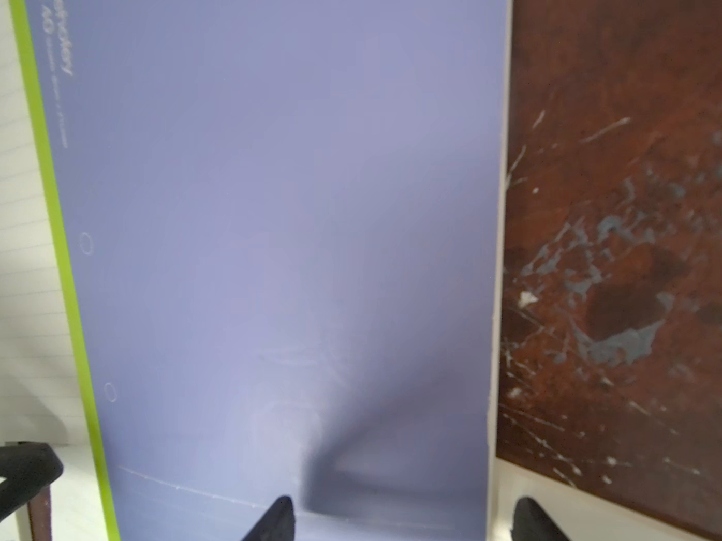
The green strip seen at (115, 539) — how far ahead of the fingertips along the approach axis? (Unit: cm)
3.0 cm
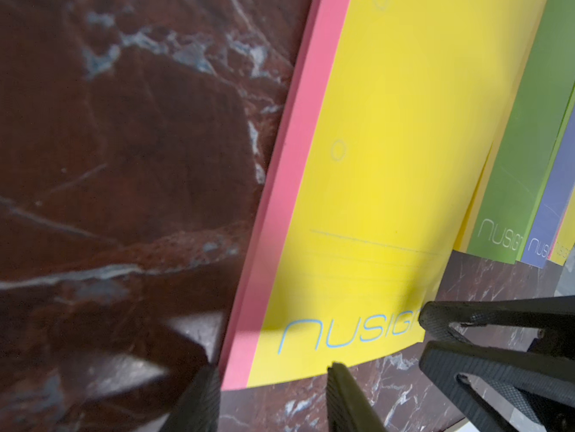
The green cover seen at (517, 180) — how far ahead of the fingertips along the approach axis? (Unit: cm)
14.2 cm
